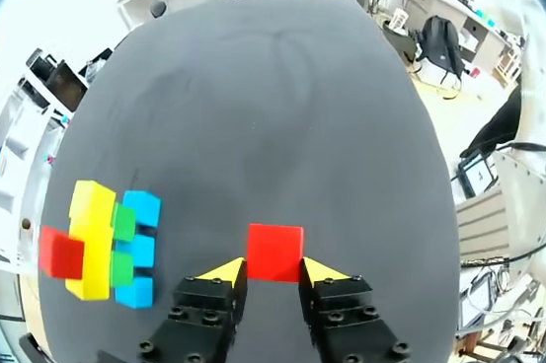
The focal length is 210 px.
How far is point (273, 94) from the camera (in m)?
0.242
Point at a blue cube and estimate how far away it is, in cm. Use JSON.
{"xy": [136, 296], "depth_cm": 14.1}
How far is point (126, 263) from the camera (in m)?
0.140
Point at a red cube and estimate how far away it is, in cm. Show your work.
Position in the image: (274, 246)
Opposite edges: (246, 251), (302, 255)
Size in pixels = sqrt((302 - 246)^2 + (255 - 251)^2) = 56 px
Physical size: about 3.1 cm
Depth = focal length * physical size / size in pixels = 210 * 3.1 / 56 = 11.6 cm
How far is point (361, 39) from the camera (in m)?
0.283
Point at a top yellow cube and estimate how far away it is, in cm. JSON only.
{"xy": [101, 202], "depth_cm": 12.2}
